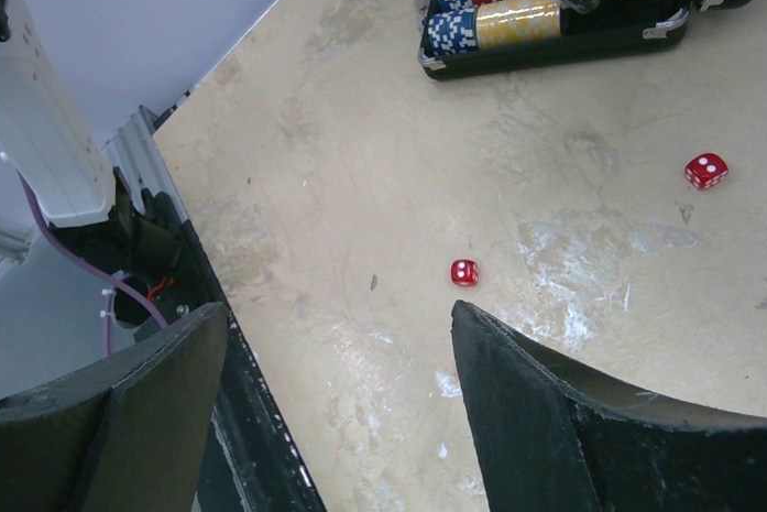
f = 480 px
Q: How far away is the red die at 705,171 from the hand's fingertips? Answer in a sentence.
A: From the fingertips, the distance to the red die at 705,171 comes to 30.3 centimeters.
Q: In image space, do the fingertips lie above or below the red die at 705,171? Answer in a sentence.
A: The fingertips appear below the red die at 705,171 in the photo.
